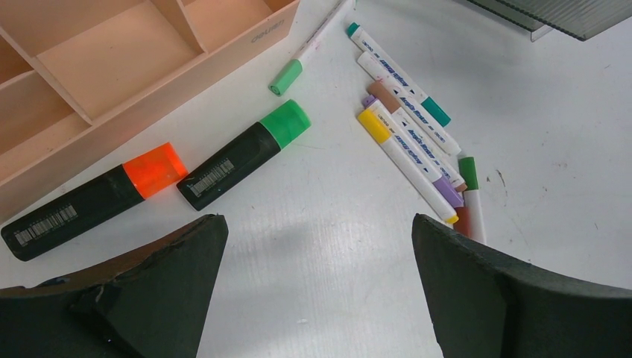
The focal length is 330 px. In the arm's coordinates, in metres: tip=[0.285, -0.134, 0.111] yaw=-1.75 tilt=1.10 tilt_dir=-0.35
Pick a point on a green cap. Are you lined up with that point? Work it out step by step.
Green cap: at (286, 122)
Spot straight below the gripper: (277, 230)
Error right in the image ≈ 0.002 m
Error up in the image ≈ 0.080 m
Image right, in the arm's axes = (cos(yaw), sin(yaw)) = (cos(-1.75), sin(-1.75)) = (-0.178, -0.984)
Image up, in the arm's axes = (-sin(yaw), cos(yaw)) = (0.984, -0.178)
Move = error right × image right + error up × image up = 0.002 × (-0.178, -0.984) + 0.080 × (0.984, -0.178) = (0.078, -0.016) m
Target = tip + move = (0.285, -0.134) + (0.078, -0.016) = (0.363, -0.150) m
Length of the move = √(0.078² + (-0.016)²) = 0.080 m
Lined up (within 0.02 m)? 0.080 ≥ 0.02, so no
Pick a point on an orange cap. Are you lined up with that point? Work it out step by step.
Orange cap: at (156, 169)
Spot straight below the gripper: (277, 230)
Error right in the image ≈ -0.083 m
Error up in the image ≈ 0.038 m
Image right, in the arm's axes = (cos(yaw), sin(yaw)) = (cos(-1.75), sin(-1.75)) = (-0.178, -0.984)
Image up, in the arm's axes = (-sin(yaw), cos(yaw)) = (0.984, -0.178)
Move = error right × image right + error up × image up = -0.083 × (-0.178, -0.984) + 0.038 × (0.984, -0.178) = (0.052, 0.075) m
Target = tip + move = (0.285, -0.134) + (0.052, 0.075) = (0.337, -0.059) m
Length of the move = √(0.052² + 0.075²) = 0.091 m
Lined up (within 0.02 m)? 0.091 ≥ 0.02, so no
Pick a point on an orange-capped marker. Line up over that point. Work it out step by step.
Orange-capped marker: at (119, 189)
Spot straight below the gripper: (277, 230)
Error right in the image ≈ -0.103 m
Error up in the image ≈ 0.023 m
Image right, in the arm's axes = (cos(yaw), sin(yaw)) = (cos(-1.75), sin(-1.75)) = (-0.178, -0.984)
Image up, in the arm's axes = (-sin(yaw), cos(yaw)) = (0.984, -0.178)
Move = error right × image right + error up × image up = -0.103 × (-0.178, -0.984) + 0.023 × (0.984, -0.178) = (0.041, 0.097) m
Target = tip + move = (0.285, -0.134) + (0.041, 0.097) = (0.326, -0.037) m
Length of the move = √(0.041² + 0.097²) = 0.105 m
Already lined up (within 0.02 m)? 0.105 ≥ 0.02, so no
